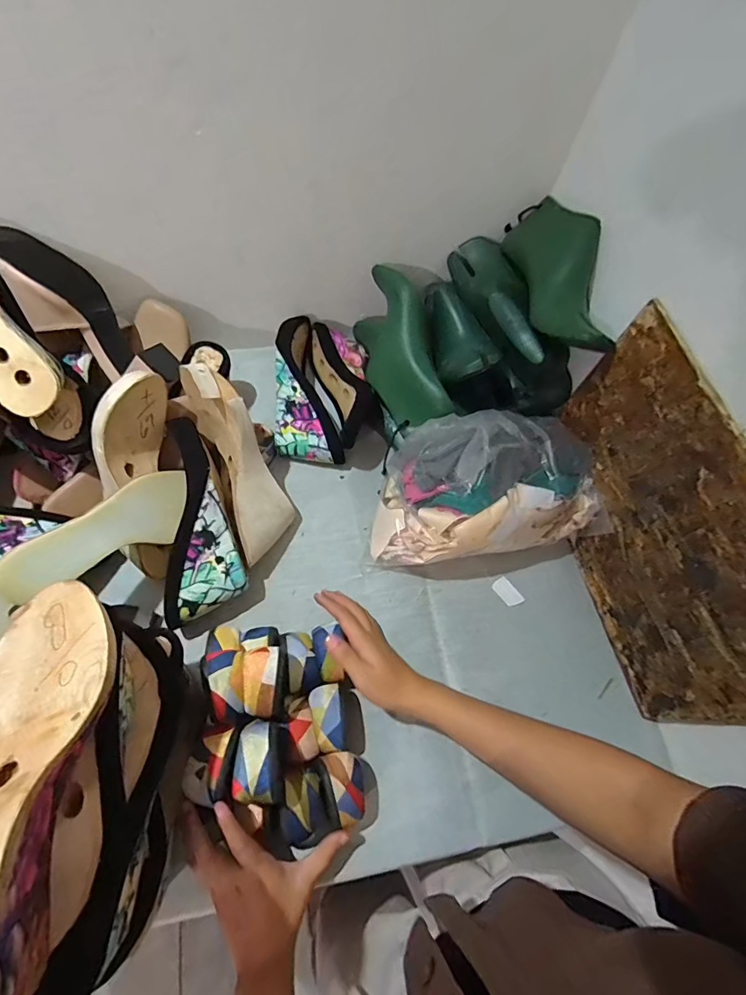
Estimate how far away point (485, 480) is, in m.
0.47
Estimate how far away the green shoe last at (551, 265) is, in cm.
52.1
